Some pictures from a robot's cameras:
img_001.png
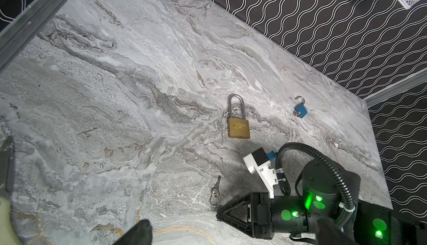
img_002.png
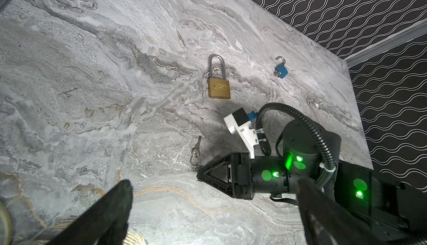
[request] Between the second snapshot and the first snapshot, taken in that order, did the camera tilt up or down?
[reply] up
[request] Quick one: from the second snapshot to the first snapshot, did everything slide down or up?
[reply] down
